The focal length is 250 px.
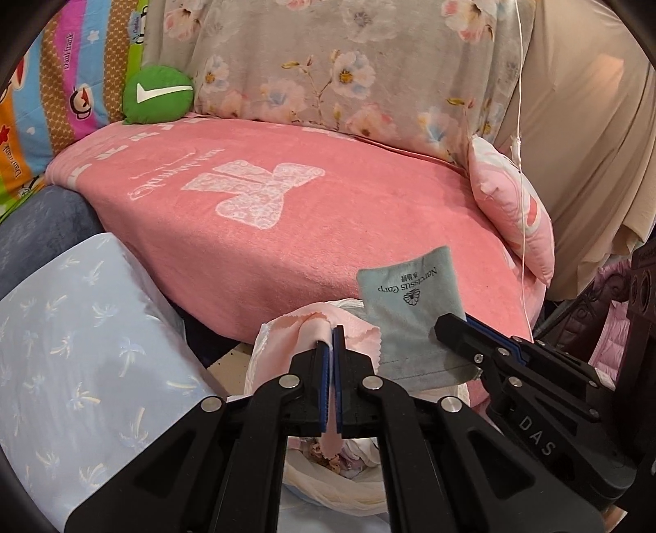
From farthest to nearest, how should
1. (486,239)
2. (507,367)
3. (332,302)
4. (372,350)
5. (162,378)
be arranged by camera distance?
(486,239) > (332,302) > (162,378) > (372,350) > (507,367)

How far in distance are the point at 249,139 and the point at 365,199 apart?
0.42 metres

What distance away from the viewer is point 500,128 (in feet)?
1.98

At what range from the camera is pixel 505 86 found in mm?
496

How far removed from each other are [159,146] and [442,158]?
3.026 ft

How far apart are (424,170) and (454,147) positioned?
201 mm

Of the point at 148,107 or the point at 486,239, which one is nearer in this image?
the point at 486,239

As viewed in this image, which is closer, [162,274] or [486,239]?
[162,274]

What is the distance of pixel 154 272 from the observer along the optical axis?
423mm

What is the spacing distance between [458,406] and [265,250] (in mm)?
305

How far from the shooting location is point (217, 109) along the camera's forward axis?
843mm

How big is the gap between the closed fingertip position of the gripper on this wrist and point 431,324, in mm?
66

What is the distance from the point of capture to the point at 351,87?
68.6 cm

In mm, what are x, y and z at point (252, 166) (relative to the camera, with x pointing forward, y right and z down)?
(501, -177, -223)

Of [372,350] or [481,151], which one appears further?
[481,151]

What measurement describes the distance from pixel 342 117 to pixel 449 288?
836mm

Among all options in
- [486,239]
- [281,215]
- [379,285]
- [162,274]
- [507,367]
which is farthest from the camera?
[486,239]

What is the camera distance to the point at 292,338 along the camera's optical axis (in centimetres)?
13.4

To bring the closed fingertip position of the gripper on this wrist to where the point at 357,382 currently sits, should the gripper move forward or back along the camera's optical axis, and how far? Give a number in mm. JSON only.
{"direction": "back", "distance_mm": 47}

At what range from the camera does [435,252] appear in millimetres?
164

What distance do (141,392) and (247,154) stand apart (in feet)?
1.81

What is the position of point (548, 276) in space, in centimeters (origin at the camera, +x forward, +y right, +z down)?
(52.2, 60.7, 2.3)

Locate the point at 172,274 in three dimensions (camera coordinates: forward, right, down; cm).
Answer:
(40.9, -30.6, 1.2)

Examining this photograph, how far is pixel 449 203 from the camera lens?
0.56m

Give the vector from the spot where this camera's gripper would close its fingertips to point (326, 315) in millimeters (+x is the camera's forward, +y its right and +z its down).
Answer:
(3, -4, -10)

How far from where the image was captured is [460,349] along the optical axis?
0.395ft

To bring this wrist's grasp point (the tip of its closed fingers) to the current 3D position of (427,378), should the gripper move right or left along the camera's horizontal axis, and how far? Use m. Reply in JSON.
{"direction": "right", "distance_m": 0.061}
